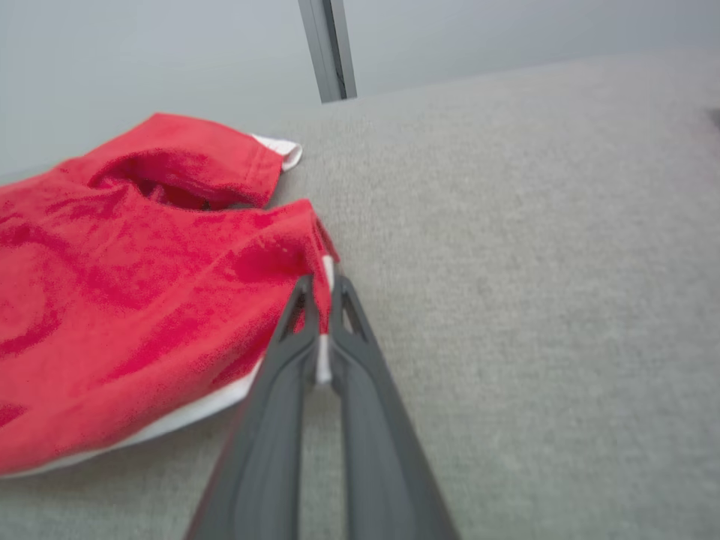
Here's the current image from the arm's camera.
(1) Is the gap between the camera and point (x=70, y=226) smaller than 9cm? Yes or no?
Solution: No
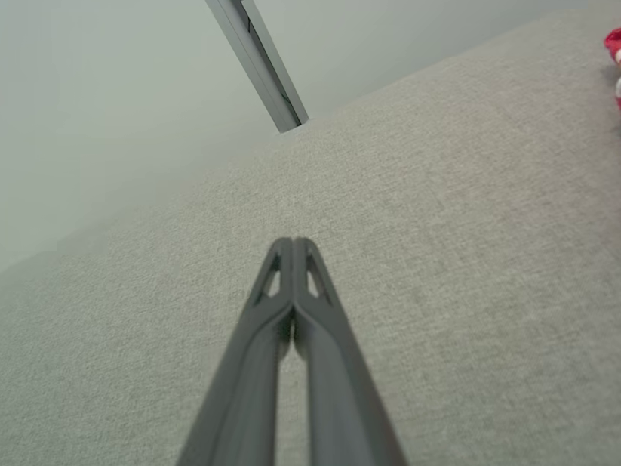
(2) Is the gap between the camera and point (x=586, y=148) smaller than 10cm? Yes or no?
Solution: No
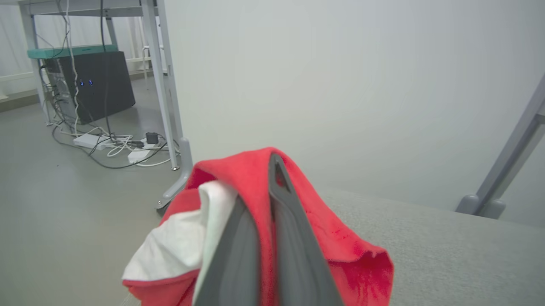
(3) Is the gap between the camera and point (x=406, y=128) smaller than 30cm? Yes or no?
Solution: No
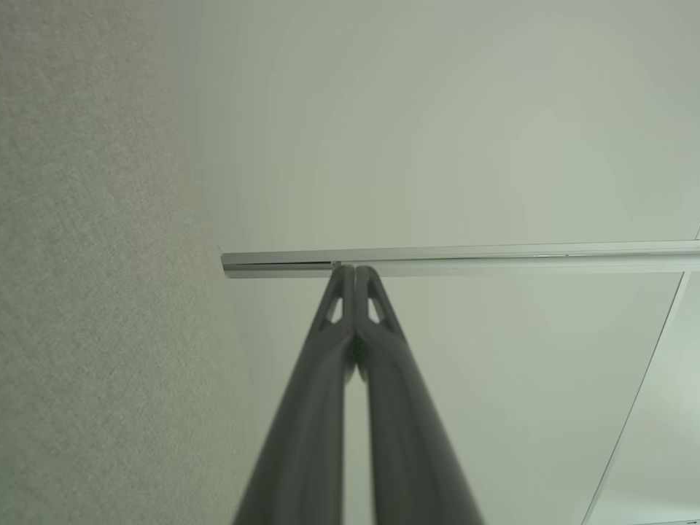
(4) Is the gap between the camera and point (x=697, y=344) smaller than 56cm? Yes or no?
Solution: No
